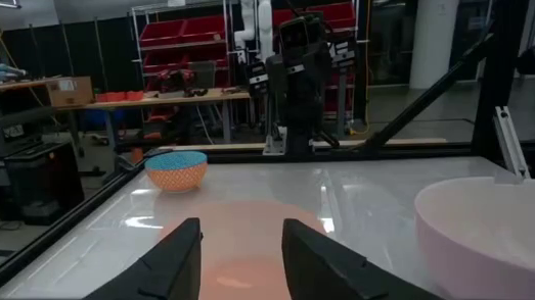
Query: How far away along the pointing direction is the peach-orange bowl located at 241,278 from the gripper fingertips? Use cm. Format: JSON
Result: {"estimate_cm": 22.3}
